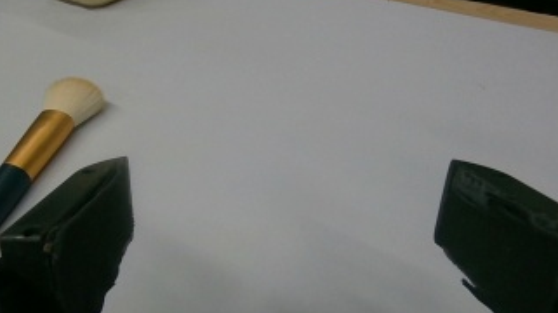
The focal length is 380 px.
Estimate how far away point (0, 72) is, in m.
0.291
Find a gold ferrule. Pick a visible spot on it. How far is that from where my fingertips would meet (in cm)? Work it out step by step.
Where the fingertips would meet: pixel (276, 183), depth ≈ 11.2 cm
Gold ferrule: pixel (51, 129), depth ≈ 21.9 cm
Ahead = object depth − fingertip depth = 21.9 − 11.2 = 10.7 cm
Right of the fingertips ≈ -12.2 cm
Down from the fingertips ≈ -2.5 cm
Total distance = √(ahead² + right² + down²) = √(10.7² + (-12.2)² + (-2.5)²) = 16.4 cm
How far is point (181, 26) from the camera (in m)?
0.344
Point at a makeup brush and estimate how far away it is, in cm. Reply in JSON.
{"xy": [73, 96], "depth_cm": 23.4}
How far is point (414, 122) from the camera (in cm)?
24.3
